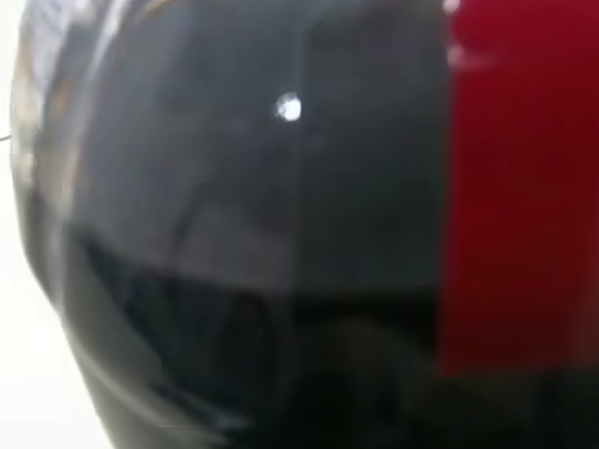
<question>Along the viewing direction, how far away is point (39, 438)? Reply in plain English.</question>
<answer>Looks like 0.134 m.</answer>
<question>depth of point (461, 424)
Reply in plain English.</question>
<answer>0.090 m from the camera.</answer>
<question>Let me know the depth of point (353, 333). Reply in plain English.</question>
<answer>The depth is 0.095 m.</answer>
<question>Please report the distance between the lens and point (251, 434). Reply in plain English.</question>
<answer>0.089 m, roughly.</answer>
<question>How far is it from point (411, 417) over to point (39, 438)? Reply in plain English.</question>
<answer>Best guess: 0.090 m.</answer>
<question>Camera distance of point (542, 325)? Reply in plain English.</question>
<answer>Looks like 0.104 m.</answer>
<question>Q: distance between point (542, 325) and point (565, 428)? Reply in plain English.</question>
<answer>Straight line: 0.017 m.</answer>
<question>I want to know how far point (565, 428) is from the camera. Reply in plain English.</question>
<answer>Looks like 0.097 m.</answer>
